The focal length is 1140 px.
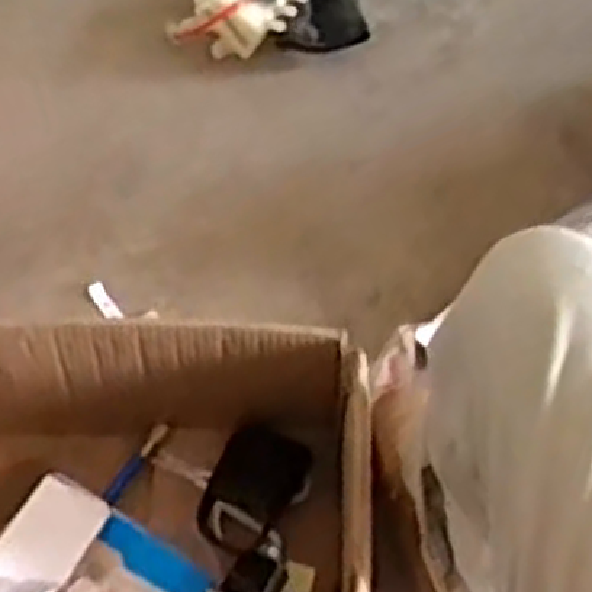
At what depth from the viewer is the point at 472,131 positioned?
1.18 metres

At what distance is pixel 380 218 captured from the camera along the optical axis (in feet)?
3.79

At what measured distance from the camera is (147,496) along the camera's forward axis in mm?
1042

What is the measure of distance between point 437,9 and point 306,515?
0.60m

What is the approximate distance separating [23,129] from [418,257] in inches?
17.81

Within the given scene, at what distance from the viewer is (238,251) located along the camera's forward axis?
115.0 cm

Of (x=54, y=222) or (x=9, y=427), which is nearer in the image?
(x=9, y=427)

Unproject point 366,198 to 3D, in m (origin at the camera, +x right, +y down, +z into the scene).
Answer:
(0.073, -0.101, 1.162)

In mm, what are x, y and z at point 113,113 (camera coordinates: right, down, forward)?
(-198, -199, 1236)

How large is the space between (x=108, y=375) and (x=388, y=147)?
38.9cm

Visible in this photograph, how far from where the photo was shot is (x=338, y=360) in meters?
0.94

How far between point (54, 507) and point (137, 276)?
0.30 m

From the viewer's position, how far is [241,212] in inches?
45.76

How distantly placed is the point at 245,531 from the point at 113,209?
37.5 cm

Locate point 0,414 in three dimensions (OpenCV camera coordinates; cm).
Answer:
(-25.8, 10.1, 103.7)

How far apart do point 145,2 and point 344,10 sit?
0.752ft

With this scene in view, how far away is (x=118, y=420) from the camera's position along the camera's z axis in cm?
106.4

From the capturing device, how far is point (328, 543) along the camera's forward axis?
100.0 centimetres

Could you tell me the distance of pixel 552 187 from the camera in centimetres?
116.2
